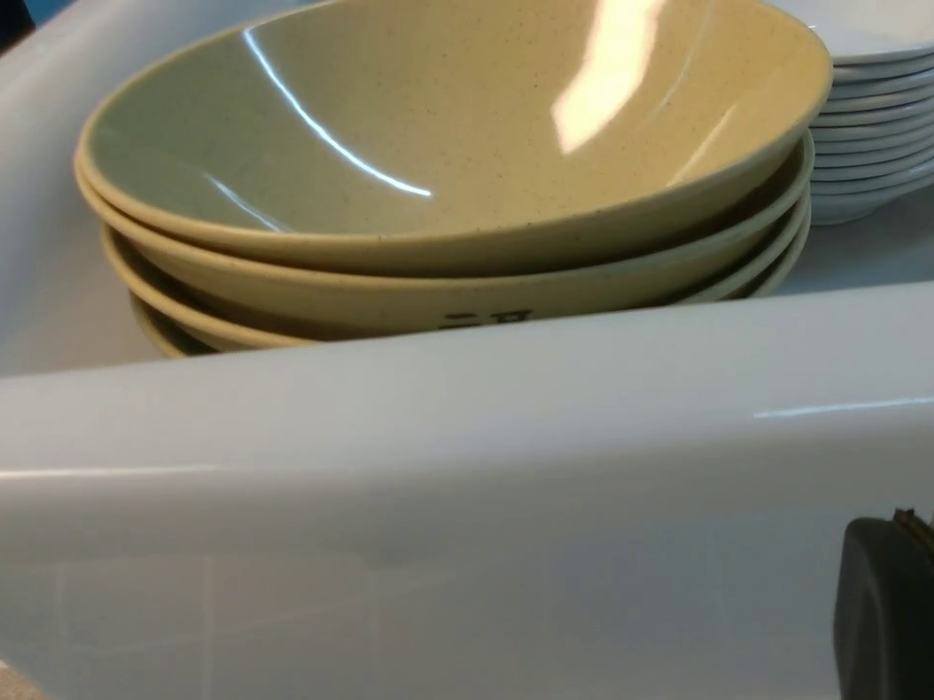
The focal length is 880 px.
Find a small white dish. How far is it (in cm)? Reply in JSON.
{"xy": [868, 144], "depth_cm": 37.0}
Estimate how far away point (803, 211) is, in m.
0.245
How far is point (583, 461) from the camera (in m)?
0.121
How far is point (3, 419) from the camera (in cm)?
13.2
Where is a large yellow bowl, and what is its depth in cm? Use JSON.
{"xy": [388, 137], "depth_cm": 34.7}
